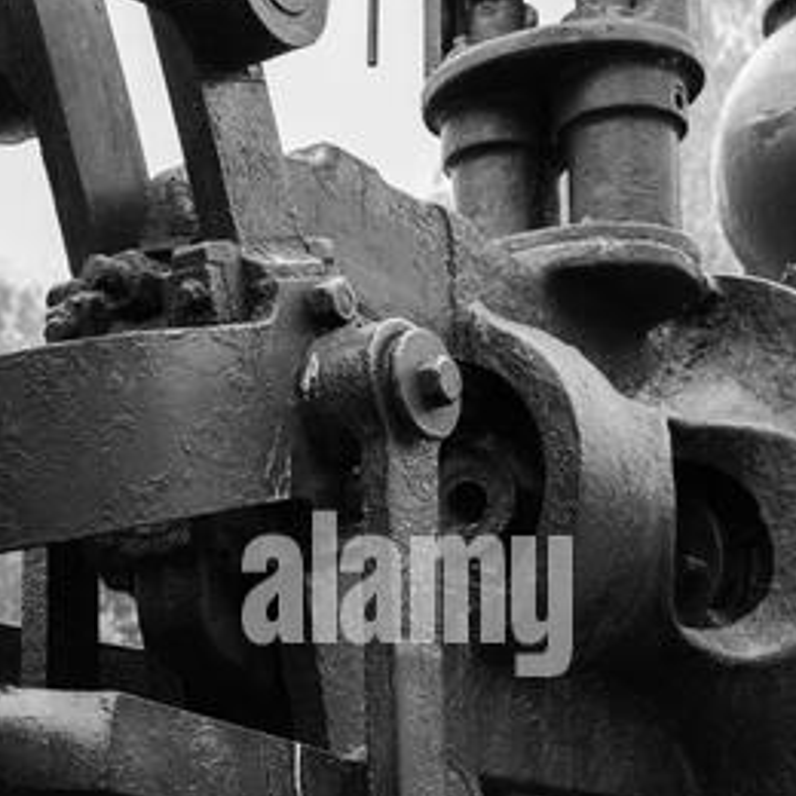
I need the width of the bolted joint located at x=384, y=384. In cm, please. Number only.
6.4
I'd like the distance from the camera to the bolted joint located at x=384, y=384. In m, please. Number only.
1.905
